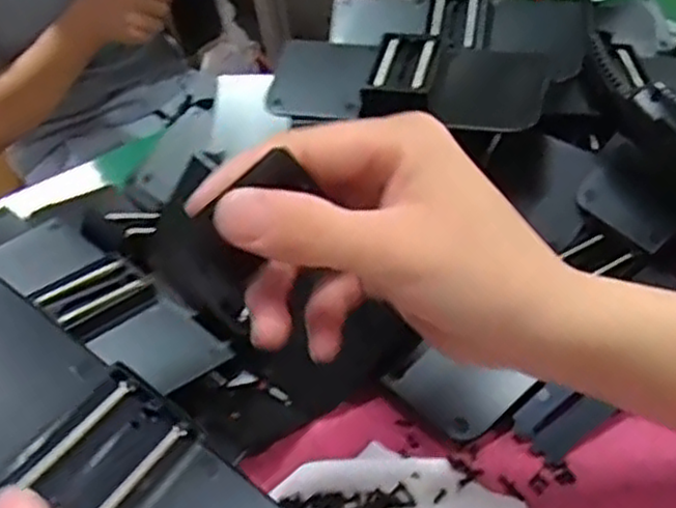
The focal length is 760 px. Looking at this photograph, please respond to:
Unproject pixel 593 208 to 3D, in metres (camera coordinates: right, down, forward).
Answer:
(0.150, -0.026, 0.436)

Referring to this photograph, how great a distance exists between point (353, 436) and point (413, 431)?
0.031 metres

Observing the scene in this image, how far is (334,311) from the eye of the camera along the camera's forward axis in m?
0.269

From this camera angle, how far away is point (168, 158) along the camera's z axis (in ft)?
1.693

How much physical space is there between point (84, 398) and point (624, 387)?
0.182 m

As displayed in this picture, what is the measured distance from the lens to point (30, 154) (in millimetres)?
959

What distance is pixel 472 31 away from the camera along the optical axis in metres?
0.475

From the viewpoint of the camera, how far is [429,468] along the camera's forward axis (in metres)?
0.359

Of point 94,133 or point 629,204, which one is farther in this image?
point 94,133

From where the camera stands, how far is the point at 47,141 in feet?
3.130

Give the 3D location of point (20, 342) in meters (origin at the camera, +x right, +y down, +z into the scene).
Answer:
(-0.103, 0.029, 0.249)

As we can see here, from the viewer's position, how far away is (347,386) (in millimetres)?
401

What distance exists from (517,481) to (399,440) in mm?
61

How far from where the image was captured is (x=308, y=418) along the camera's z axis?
0.398 metres

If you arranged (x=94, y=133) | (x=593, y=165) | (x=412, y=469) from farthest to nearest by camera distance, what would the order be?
1. (x=94, y=133)
2. (x=593, y=165)
3. (x=412, y=469)

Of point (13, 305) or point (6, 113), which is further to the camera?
point (6, 113)

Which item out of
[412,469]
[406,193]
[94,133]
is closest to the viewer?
[406,193]

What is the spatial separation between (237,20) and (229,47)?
88mm

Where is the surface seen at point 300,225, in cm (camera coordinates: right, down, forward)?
(-1.1, -0.9, 23.0)

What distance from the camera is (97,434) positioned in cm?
24.3

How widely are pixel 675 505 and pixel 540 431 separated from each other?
0.067 metres

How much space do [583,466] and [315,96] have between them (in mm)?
251

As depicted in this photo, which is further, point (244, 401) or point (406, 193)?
point (244, 401)
